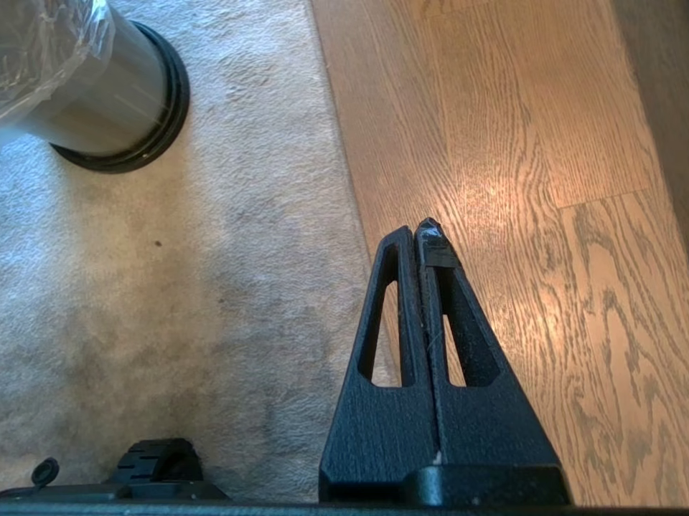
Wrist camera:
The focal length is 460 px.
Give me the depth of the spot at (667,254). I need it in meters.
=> 0.594 m
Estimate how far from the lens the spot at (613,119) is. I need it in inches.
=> 24.1 in
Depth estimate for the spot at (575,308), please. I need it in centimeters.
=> 60.8 cm
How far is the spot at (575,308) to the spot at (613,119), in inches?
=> 10.6 in
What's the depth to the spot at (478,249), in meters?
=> 0.629 m
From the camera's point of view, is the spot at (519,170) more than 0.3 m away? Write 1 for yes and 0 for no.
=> 1
